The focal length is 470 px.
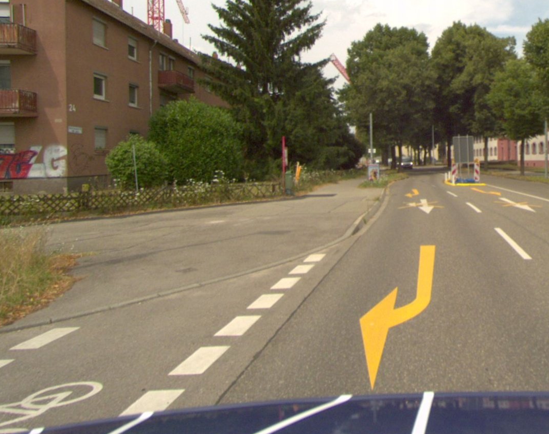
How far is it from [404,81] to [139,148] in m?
25.3

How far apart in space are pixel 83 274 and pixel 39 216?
7.89 metres

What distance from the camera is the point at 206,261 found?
8.58 m

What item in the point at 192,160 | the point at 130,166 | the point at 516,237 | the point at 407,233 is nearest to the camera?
the point at 516,237

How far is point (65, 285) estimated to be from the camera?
308 inches

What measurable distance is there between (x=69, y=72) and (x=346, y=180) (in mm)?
16270

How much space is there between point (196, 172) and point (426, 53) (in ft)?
116

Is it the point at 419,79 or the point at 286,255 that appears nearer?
the point at 286,255

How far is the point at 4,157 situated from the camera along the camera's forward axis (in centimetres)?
2572

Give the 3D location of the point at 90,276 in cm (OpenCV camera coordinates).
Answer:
(-242, 80, 816)

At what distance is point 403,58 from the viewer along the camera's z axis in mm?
43910

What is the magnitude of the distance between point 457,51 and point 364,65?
10.6 m

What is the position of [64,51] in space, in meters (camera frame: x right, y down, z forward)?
(-8.91, -7.60, 24.67)

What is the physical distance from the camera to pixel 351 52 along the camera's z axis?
183 feet

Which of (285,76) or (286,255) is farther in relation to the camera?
(285,76)

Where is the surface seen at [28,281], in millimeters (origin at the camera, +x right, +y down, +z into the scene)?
(-2916, 762, 7518)

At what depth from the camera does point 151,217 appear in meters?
16.0

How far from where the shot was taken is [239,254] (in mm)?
9039

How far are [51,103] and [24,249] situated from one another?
63.2ft

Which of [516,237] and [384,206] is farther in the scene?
[384,206]

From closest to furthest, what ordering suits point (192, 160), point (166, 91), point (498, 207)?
point (498, 207)
point (192, 160)
point (166, 91)

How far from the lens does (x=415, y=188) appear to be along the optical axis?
80.7 ft

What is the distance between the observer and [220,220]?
13.6 metres
